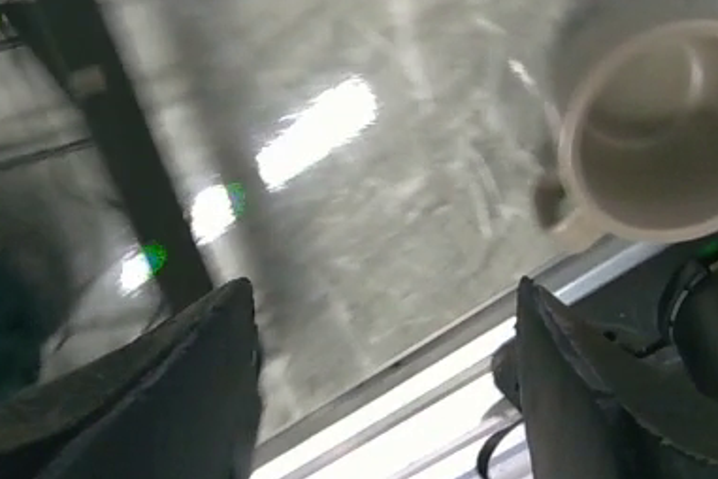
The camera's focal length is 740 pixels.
Coming at the rack bar at (74,46) from the side opposite the beige mug at (679,131): is that the left or right in the camera image?
Left
If the beige mug at (679,131) is going to bump into the rack bar at (74,46) by moving sideways, it has to move which way in the picture, right or left?
Left
